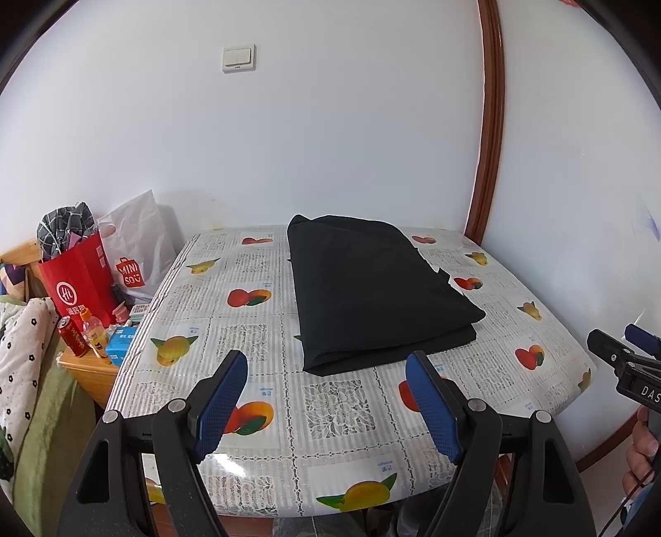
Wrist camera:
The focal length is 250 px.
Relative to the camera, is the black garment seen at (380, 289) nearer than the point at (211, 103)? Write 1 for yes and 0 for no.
1

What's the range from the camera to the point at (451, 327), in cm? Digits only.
33.0

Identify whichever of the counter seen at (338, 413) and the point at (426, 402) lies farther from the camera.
counter seen at (338, 413)

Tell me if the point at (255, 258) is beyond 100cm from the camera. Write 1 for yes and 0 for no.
0

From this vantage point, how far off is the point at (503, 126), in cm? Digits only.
54.3

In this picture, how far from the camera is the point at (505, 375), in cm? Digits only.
29.3

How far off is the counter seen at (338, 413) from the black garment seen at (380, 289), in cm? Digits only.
18.9

